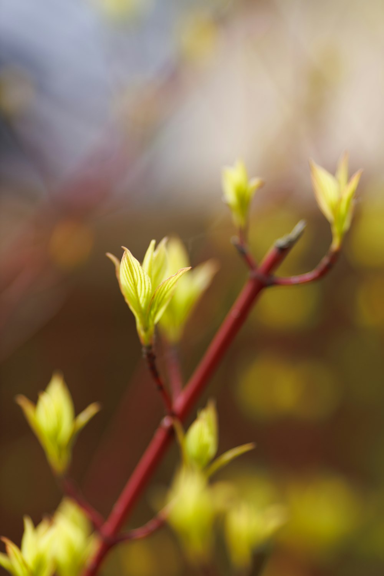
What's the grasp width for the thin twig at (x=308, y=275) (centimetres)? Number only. 0.3
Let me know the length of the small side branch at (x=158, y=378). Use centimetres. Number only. 1.7
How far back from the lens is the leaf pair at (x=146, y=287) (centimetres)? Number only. 16.5
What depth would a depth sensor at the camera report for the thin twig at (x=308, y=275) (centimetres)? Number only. 17.7
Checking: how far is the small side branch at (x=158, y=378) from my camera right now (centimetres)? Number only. 17.0
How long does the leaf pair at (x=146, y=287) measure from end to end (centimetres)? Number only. 2.4
